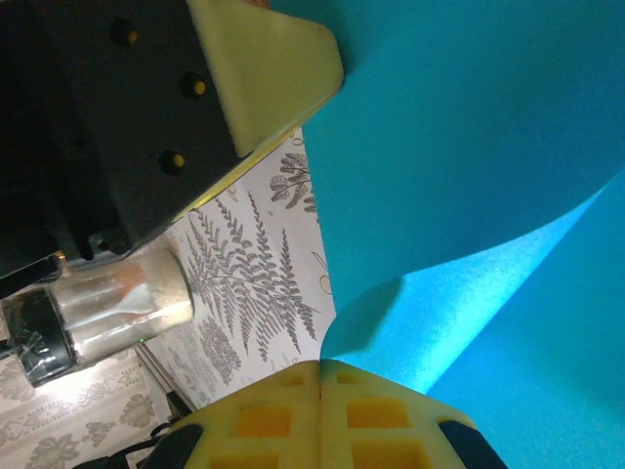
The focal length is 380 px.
The camera sees pixel column 57, row 453 at a depth of 60.7 cm.
The z-distance from the camera to pixel column 598, row 352 is 7.7 cm.
The distance of pixel column 194, row 200 from pixel column 50, row 62 is about 4.1 cm.
As the crow flies, pixel column 440, row 159 to pixel column 410, row 116 is 1.3 cm.
